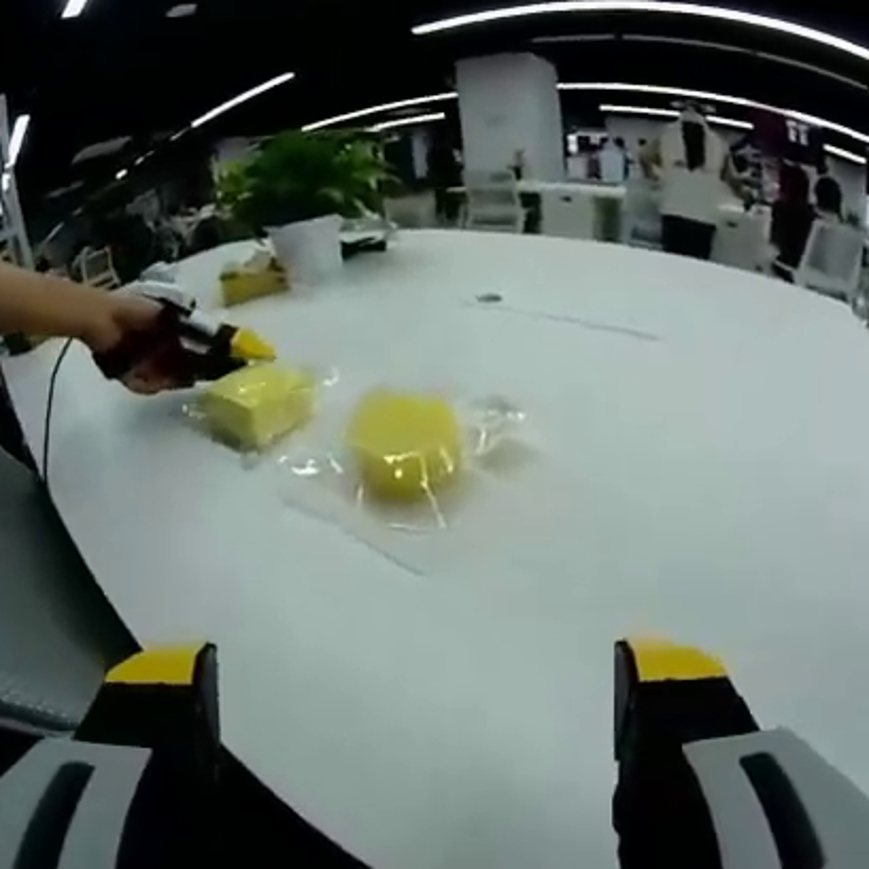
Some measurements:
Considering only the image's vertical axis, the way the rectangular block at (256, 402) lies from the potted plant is down.
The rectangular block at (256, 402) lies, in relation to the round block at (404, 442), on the left side of it in the image.
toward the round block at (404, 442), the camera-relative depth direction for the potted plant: closer
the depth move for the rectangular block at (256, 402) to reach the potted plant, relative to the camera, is farther
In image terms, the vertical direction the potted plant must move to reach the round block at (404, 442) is down.
